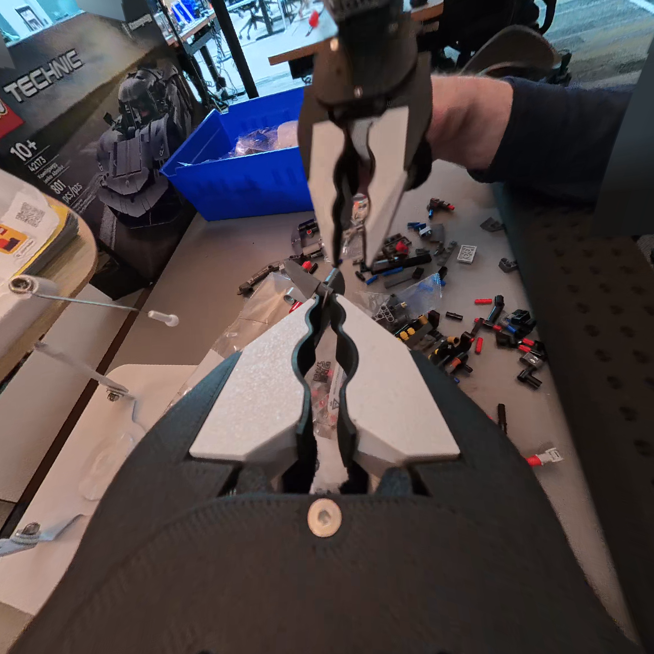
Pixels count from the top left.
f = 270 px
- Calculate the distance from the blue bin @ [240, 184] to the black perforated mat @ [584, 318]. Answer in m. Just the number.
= 0.45
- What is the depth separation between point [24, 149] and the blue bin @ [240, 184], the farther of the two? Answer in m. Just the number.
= 0.12
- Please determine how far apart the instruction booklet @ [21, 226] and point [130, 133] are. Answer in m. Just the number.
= 0.33
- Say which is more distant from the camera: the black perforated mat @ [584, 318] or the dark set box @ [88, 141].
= dark set box
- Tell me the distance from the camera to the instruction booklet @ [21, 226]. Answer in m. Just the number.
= 0.18
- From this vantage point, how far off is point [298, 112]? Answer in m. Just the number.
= 0.50
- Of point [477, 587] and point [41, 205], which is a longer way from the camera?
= point [41, 205]
